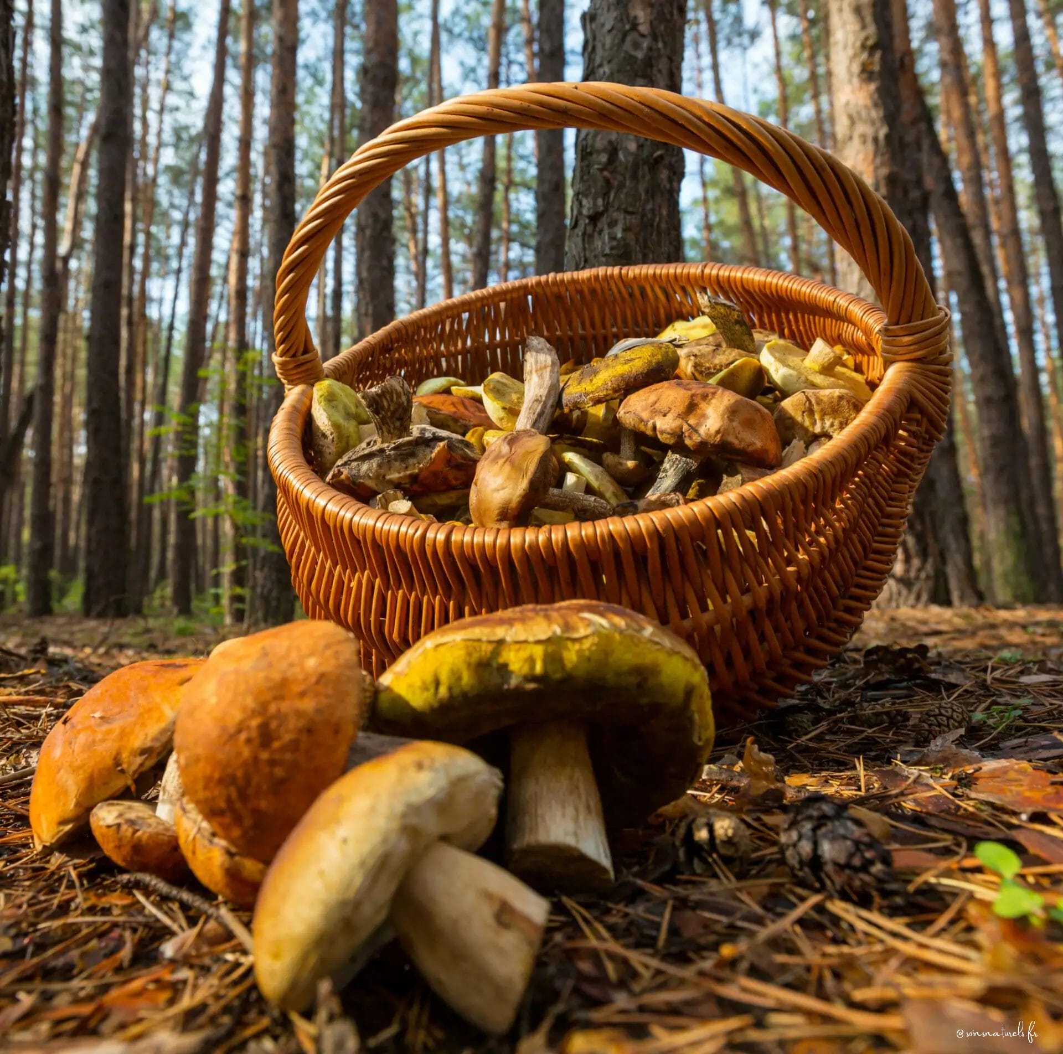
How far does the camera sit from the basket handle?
About 52.6 cm.
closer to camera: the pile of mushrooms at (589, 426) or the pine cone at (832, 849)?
Pretty sure it's the pine cone.
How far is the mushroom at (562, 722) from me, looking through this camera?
Roughly 41.1 cm.
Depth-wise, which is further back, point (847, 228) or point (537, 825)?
That would be point (847, 228).
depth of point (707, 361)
Somewhere near 61.6 cm.
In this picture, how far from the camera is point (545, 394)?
Roughly 60.2 cm.
